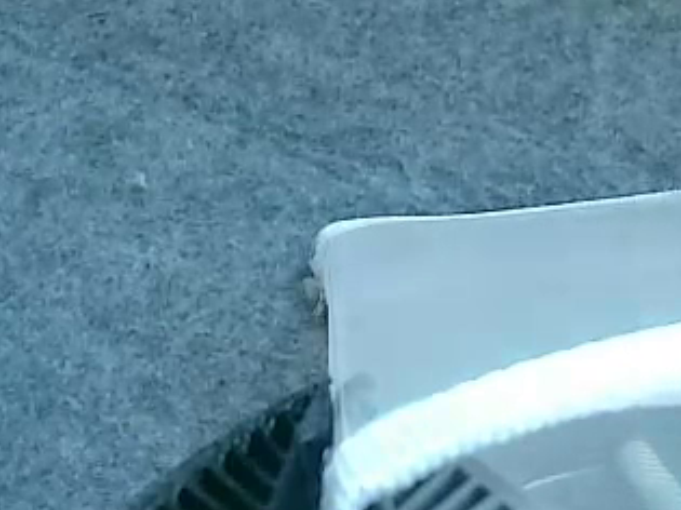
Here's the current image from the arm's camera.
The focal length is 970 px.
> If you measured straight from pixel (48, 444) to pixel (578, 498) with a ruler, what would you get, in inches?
approximately 6.2 in
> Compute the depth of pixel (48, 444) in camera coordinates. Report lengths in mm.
approximately 300 mm
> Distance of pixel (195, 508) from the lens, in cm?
approximately 11.1 cm
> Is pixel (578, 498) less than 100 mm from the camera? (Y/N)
N
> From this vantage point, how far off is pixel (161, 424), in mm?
approximately 298 mm
